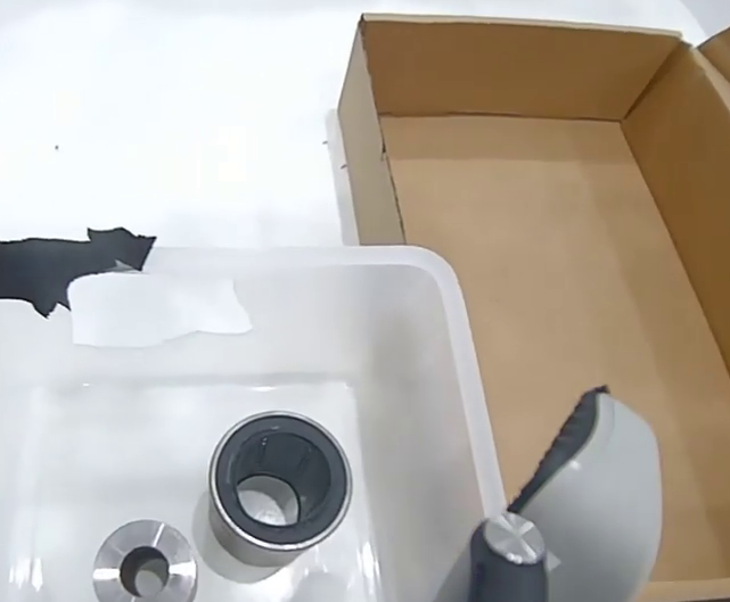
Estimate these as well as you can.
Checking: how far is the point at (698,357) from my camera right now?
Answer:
35.1 cm
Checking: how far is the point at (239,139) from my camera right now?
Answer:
37.3 cm
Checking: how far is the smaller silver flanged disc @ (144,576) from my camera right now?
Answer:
18.5 cm
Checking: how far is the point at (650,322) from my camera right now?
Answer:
35.6 cm
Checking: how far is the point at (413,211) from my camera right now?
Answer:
36.3 cm
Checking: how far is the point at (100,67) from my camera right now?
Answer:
38.3 cm
